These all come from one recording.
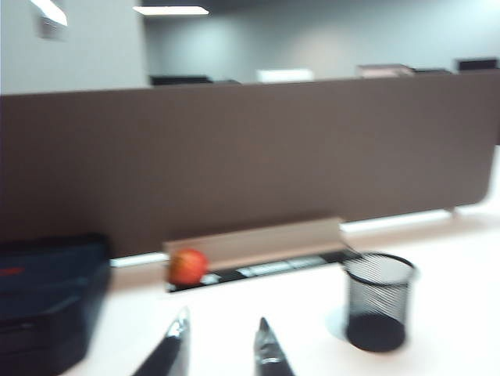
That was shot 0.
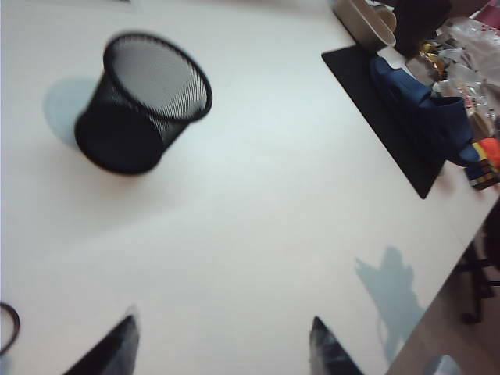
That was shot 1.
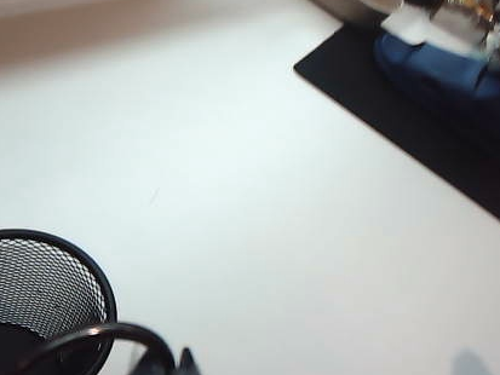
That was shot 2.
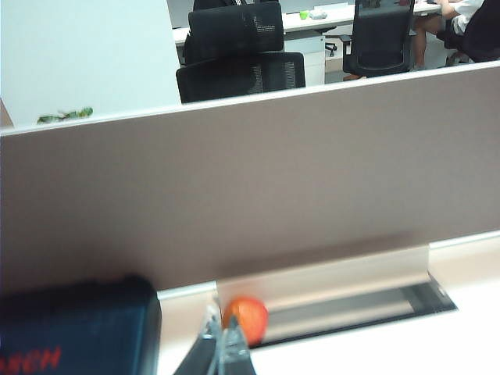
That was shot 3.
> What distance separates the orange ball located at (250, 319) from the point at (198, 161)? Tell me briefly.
I'd say 246 millimetres.
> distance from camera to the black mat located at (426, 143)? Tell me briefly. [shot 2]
The black mat located at (426, 143) sits about 712 millimetres away.
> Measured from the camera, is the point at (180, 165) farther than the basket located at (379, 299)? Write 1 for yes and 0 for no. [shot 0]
1
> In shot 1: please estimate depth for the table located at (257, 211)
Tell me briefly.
The depth is 418 millimetres.
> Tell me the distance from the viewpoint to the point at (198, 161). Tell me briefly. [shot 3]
Roughly 482 millimetres from the viewpoint.
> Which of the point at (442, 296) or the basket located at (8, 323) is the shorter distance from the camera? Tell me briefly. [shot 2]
The basket located at (8, 323) is closest.
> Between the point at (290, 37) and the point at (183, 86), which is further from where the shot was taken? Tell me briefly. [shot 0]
the point at (290, 37)
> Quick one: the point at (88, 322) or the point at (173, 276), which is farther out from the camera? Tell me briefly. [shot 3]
The point at (173, 276) is farther.
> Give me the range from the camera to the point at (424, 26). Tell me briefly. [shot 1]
Roughly 1021 millimetres from the viewpoint.
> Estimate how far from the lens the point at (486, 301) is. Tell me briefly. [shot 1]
I'd estimate 2442 millimetres.
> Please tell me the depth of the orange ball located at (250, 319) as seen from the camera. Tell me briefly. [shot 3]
About 530 millimetres.
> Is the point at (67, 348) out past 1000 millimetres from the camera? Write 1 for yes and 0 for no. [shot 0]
0
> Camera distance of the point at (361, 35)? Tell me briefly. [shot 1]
Maybe 868 millimetres.
